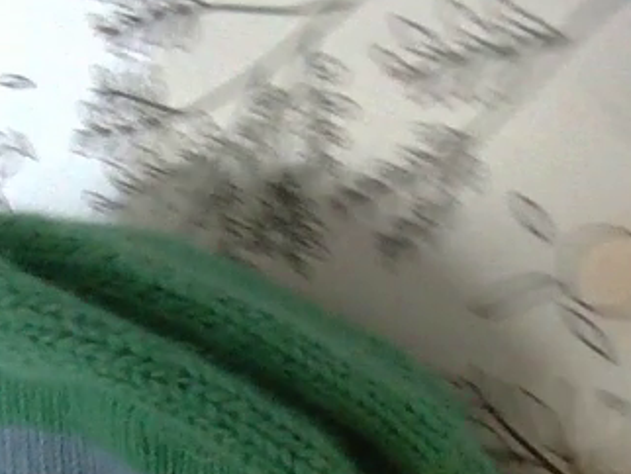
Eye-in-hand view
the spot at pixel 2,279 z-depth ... 8.3 cm
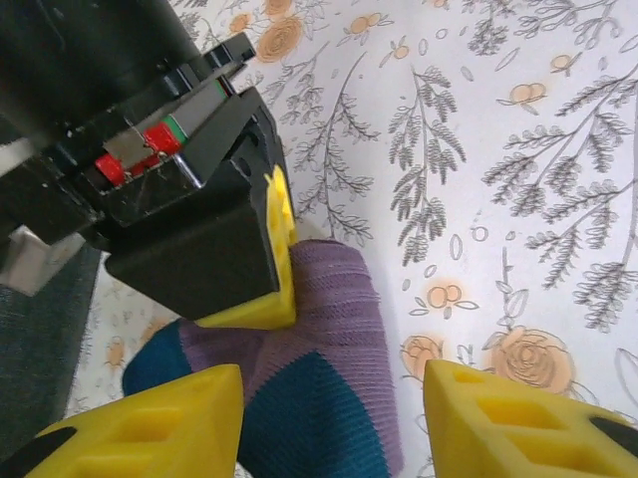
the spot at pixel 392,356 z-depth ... 16.5 cm
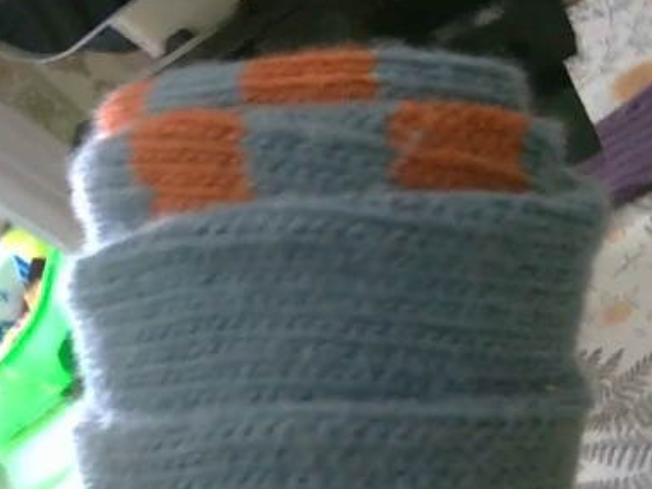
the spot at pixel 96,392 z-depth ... 5.7 cm
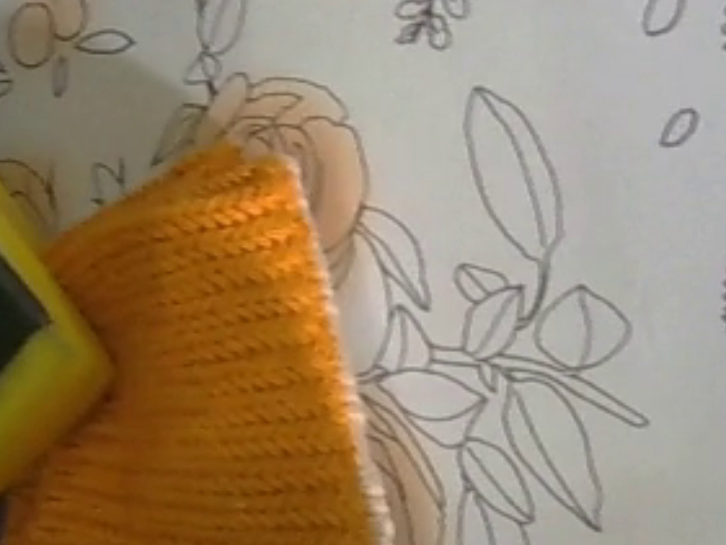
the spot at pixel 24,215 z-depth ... 13.7 cm
